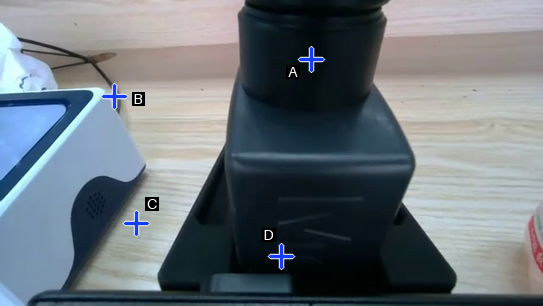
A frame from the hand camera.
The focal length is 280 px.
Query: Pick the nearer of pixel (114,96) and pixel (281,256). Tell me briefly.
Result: Pixel (281,256) sits closer.
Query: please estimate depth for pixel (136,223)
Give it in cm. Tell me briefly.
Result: 17.3 cm.
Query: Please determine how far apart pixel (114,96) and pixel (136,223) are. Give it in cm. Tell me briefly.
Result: My estimate is 21.7 cm.
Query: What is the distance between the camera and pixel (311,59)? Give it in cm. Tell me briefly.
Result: 5.6 cm from the camera.
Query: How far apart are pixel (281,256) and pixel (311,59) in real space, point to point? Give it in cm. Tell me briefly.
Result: Around 4.6 cm, point to point.
